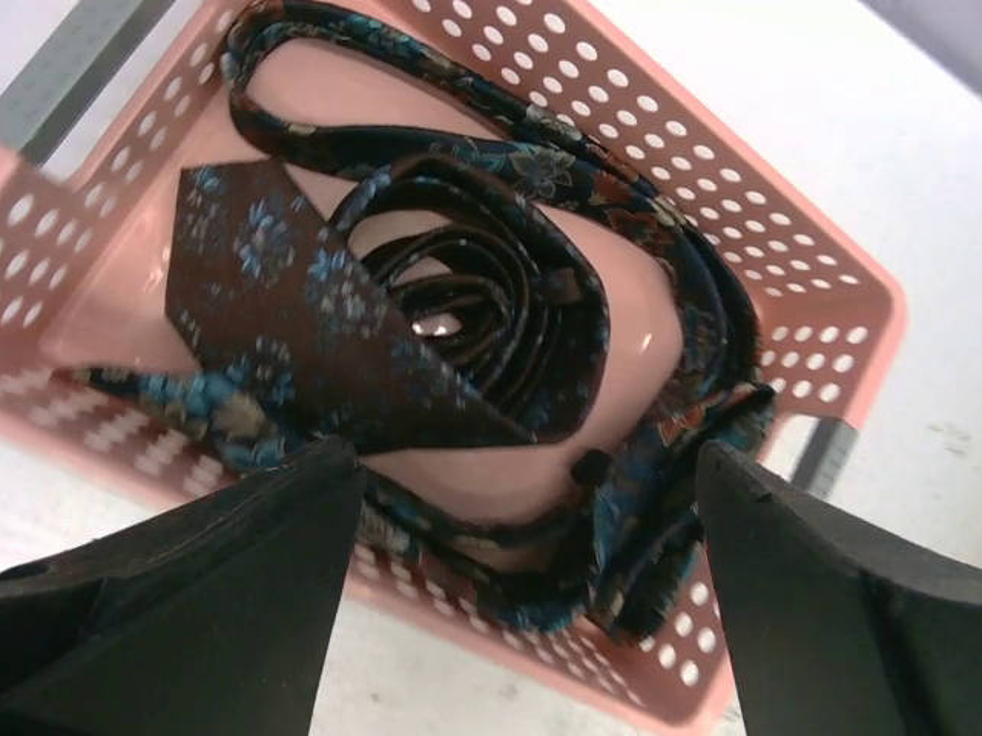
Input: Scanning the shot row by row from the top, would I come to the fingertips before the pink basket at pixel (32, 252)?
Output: no
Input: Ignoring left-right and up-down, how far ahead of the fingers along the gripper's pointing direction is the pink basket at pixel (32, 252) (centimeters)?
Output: 7.1
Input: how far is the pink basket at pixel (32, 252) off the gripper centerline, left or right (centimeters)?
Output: left by 15.1
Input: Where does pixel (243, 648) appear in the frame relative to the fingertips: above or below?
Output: below
